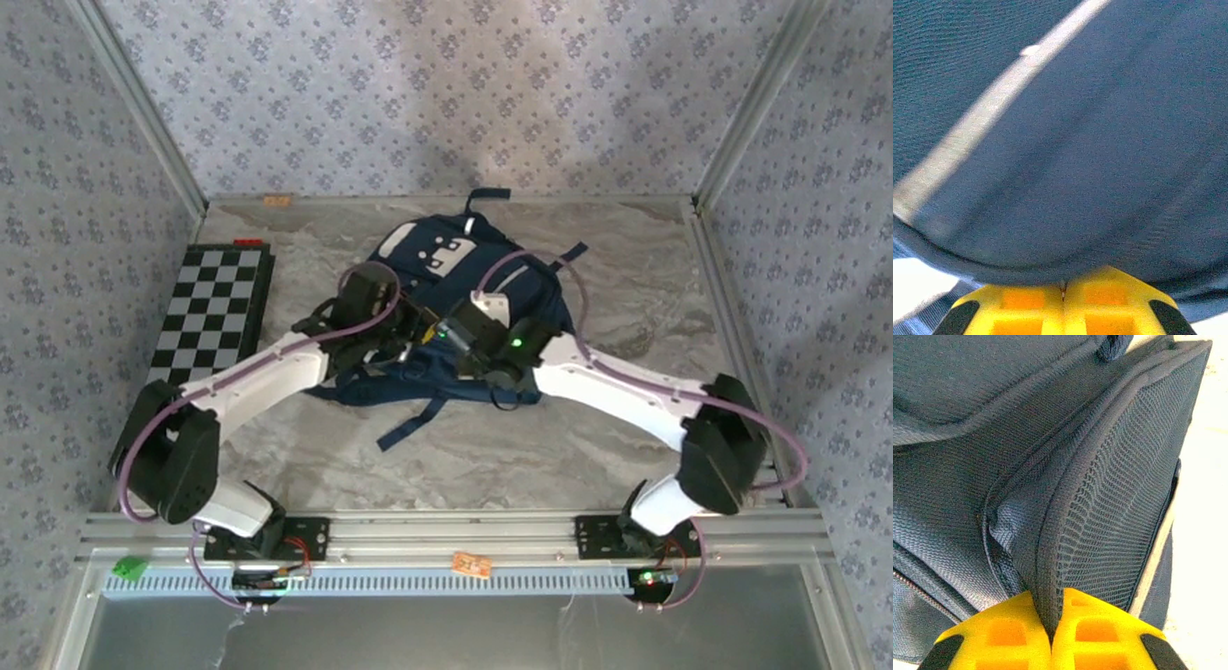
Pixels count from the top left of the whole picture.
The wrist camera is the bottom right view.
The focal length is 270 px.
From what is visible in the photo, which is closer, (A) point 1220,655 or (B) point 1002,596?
(B) point 1002,596

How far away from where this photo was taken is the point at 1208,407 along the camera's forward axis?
2.158ft

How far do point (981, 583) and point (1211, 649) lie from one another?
655 mm

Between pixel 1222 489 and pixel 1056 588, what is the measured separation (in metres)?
0.715

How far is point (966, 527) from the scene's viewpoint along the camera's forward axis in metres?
0.094

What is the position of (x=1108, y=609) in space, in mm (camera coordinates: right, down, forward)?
(13, 29, 75)

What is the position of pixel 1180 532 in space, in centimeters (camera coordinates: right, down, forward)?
(29.1, 7.2, 67.6)

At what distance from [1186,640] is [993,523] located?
65.5 centimetres

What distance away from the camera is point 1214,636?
1.926 feet

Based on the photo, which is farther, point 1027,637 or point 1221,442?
point 1221,442

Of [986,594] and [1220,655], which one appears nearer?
[986,594]

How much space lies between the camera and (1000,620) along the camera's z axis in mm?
70

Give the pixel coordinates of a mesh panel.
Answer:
(1112, 509)

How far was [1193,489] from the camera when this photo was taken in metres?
0.698

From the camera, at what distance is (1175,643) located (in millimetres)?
607

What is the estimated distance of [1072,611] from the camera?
7.4 cm

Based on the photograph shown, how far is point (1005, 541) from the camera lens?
0.093 metres

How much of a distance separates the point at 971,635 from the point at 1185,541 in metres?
0.685
